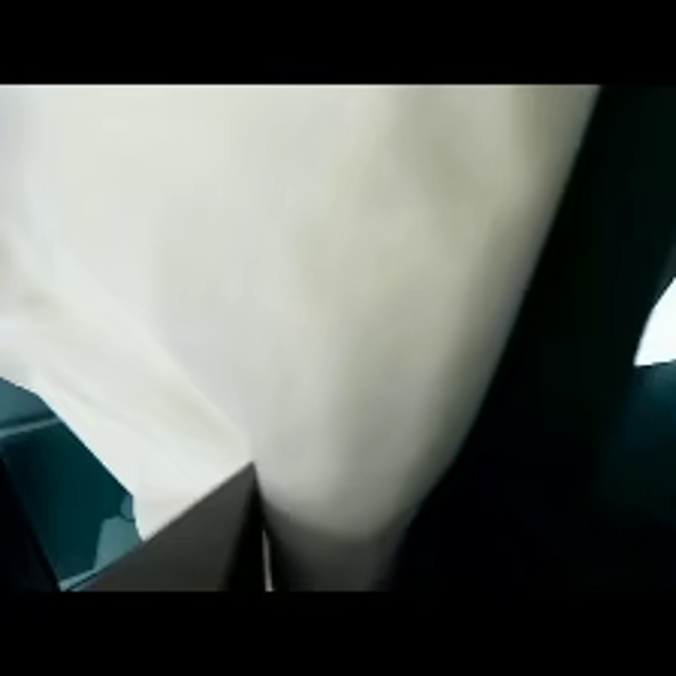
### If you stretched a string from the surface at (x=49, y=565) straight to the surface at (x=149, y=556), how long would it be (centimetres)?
46.8 cm

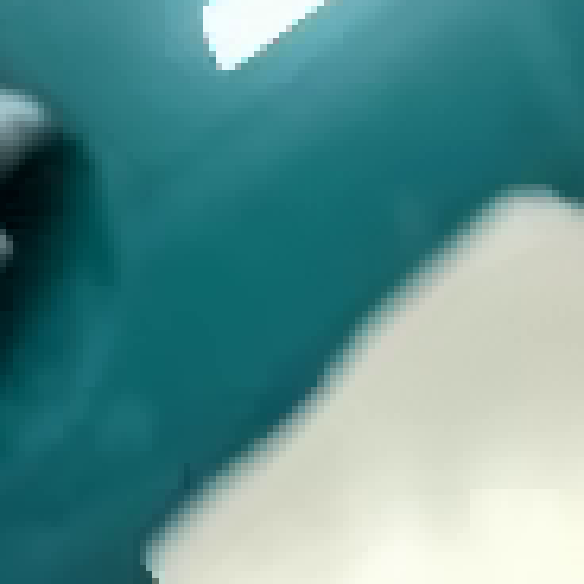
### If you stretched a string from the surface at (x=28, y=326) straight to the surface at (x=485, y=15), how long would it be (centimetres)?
17.5 cm

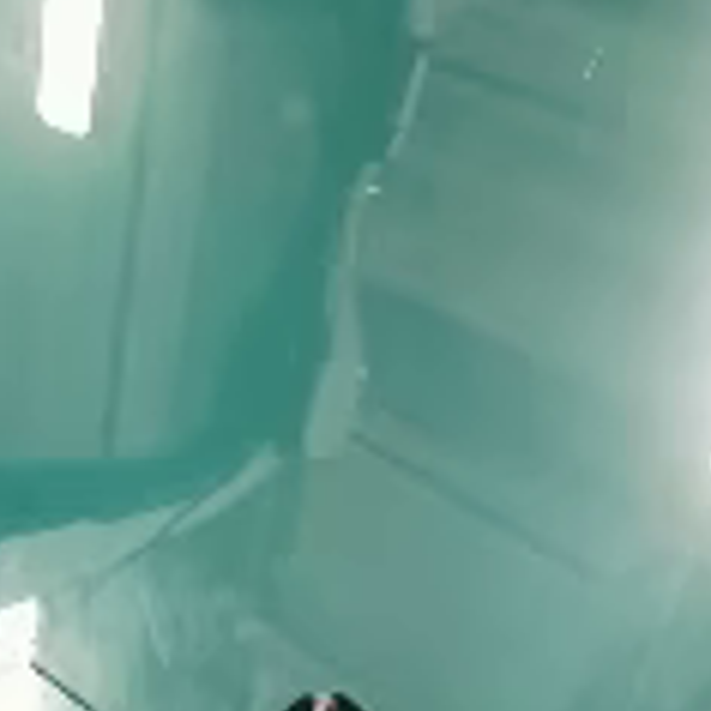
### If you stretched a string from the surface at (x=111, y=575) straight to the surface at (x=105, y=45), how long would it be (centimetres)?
21.0 cm

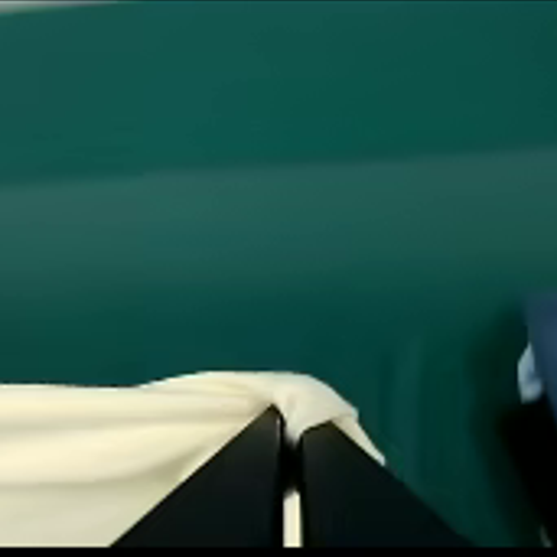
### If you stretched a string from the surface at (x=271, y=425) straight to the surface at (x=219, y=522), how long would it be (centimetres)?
4.4 cm

